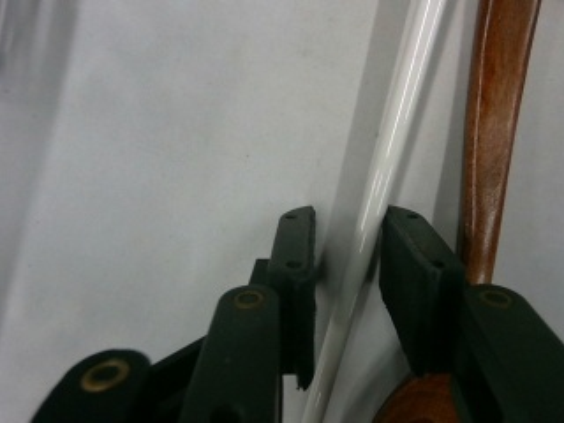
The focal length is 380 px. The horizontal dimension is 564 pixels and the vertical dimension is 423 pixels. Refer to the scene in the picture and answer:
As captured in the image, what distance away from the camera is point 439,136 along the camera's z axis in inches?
4.13

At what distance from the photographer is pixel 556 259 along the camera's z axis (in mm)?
101

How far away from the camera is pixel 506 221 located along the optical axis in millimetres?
103

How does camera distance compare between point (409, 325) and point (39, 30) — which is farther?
point (39, 30)

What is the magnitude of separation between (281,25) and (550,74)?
0.257ft

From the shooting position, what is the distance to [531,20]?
0.098 m

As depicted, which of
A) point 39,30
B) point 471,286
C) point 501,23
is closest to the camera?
point 471,286

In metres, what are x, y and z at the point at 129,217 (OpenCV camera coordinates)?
(-0.044, 0.002, 0.115)

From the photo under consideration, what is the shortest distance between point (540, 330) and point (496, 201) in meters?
0.050

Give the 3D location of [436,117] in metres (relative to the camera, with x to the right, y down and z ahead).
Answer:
(0.044, -0.027, 0.105)

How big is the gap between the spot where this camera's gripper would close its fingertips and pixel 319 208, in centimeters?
1.2

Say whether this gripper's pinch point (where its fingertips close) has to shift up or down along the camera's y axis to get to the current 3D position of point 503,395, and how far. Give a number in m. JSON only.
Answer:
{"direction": "down", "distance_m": 0.018}

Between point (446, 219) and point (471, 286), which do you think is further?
point (446, 219)

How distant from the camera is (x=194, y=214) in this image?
11.3 centimetres

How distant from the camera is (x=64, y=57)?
0.386 ft

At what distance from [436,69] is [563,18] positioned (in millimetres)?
39

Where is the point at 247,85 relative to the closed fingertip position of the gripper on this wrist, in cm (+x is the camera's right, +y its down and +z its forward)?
(-3.0, -4.3, 0.0)

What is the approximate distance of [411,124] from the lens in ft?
0.348

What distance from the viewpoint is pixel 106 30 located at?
116 mm

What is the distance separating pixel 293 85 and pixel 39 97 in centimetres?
7.5

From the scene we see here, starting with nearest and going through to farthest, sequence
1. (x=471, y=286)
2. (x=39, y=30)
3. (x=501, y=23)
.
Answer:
(x=471, y=286)
(x=501, y=23)
(x=39, y=30)

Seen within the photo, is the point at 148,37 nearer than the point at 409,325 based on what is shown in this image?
No

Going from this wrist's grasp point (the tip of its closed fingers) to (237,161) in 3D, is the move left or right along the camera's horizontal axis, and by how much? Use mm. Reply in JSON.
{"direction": "left", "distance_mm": 33}

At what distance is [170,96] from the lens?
0.114m

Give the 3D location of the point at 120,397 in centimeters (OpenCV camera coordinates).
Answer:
(-2.2, 2.5, 5.3)

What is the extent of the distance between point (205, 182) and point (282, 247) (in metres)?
0.045

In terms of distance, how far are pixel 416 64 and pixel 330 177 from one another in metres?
0.041
